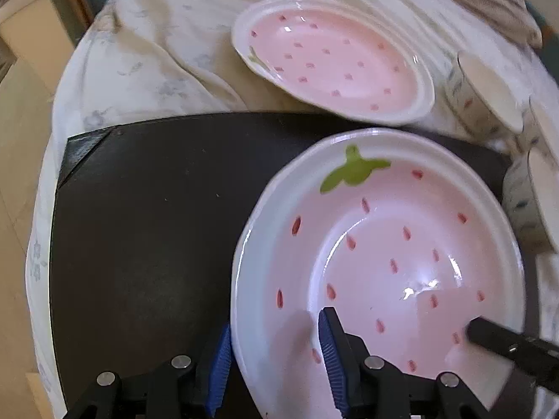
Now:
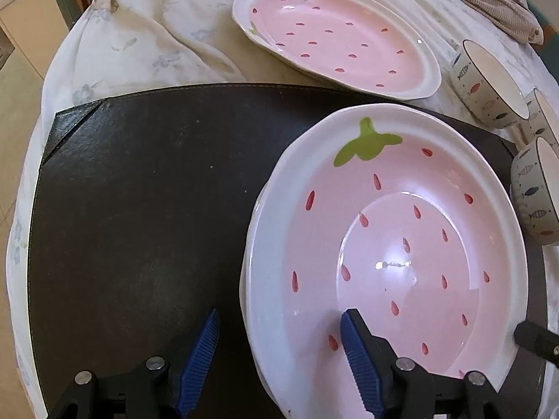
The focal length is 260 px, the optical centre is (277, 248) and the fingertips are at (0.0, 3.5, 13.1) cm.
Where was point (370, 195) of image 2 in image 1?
[357, 218]
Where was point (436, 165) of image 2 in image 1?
[427, 186]
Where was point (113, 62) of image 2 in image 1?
[120, 88]
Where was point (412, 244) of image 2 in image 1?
[401, 265]
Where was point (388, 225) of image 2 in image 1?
[376, 246]
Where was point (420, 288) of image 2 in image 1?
[408, 307]
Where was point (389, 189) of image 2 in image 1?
[377, 212]
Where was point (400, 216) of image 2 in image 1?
[389, 237]
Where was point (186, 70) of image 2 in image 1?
[191, 98]
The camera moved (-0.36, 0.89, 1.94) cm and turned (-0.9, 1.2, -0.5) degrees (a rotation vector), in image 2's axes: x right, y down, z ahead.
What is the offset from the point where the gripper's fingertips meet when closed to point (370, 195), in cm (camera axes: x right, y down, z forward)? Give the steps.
Same point in image 1: (357, 218)
Lens distortion: too large to triangulate
Estimated depth ≈ 13.7 cm
Right of the camera ≈ 5.2 cm
Down from the camera ≈ -3.0 cm
Offset = (right, down, depth) − fingertips = (5.2, -3.0, 13.7) − (0.0, 3.5, 13.1) = (5.2, -6.5, 0.6) cm
Between the fingers? no
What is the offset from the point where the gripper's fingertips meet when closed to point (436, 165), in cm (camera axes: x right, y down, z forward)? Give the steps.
Same point in image 1: (427, 186)
Lens distortion: too large to triangulate
Estimated depth ≈ 13.7 cm
Right of the camera ≈ 10.2 cm
Down from the camera ≈ -5.3 cm
Offset = (right, down, depth) − fingertips = (10.2, -5.3, 13.7) − (0.0, 3.5, 13.1) = (10.2, -8.8, 0.6) cm
Between the fingers? no
